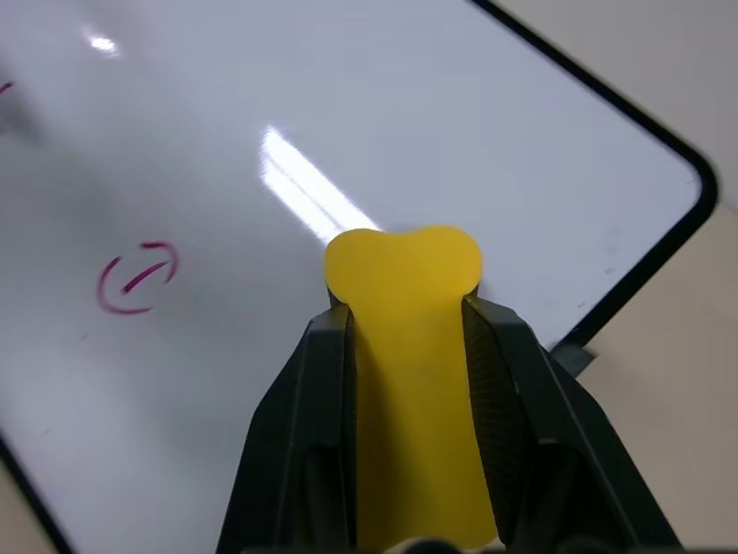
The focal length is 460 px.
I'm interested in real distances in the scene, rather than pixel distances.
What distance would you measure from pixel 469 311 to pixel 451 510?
0.040 metres

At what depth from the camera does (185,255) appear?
0.132 metres

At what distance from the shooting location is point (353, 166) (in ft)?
0.439

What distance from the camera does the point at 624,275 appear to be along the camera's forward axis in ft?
0.387

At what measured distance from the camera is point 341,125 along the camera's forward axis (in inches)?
5.39

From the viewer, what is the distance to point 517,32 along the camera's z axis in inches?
5.45

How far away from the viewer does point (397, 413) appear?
0.316 feet

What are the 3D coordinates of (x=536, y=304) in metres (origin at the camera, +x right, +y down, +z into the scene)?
(0.045, 0.007, 0.117)

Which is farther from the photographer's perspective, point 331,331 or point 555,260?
point 555,260

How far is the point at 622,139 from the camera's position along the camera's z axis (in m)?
0.127

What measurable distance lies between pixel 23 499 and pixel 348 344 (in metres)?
0.097

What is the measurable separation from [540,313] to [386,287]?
0.043 meters

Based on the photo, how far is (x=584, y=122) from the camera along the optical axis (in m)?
0.129

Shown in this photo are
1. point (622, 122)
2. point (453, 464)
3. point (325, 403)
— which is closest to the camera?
point (325, 403)

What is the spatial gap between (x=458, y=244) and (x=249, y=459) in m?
0.071

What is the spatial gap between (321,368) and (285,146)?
85mm

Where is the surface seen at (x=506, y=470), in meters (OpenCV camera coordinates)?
(0.022, 0.030, 0.070)

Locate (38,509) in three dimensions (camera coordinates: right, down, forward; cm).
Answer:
(-8.1, 5.8, 11.2)

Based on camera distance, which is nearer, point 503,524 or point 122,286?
point 503,524

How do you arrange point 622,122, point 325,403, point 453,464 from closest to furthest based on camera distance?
point 325,403 → point 453,464 → point 622,122

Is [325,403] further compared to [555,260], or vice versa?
[555,260]

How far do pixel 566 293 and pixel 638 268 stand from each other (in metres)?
0.021

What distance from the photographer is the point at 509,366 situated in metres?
0.071
